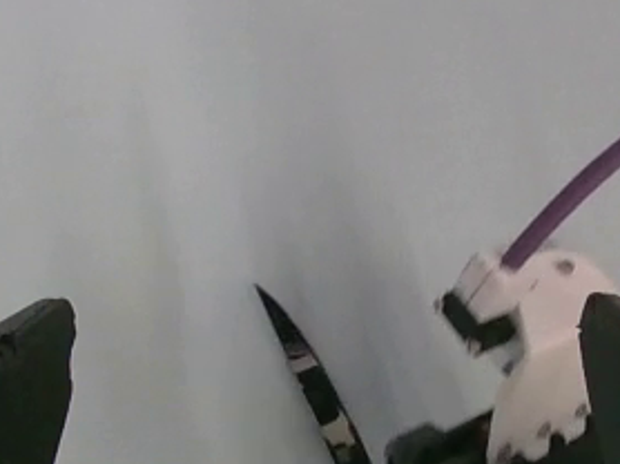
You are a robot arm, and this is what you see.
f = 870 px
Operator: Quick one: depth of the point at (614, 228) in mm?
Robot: 508 mm
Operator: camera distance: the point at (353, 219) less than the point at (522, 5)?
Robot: yes
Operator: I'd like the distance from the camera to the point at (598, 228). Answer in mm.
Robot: 505 mm
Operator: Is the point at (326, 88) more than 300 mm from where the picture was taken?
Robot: yes
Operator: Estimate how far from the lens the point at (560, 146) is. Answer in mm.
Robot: 514 mm
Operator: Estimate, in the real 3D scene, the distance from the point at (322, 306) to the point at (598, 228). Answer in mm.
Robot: 179 mm
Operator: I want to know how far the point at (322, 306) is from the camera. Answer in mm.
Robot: 443 mm
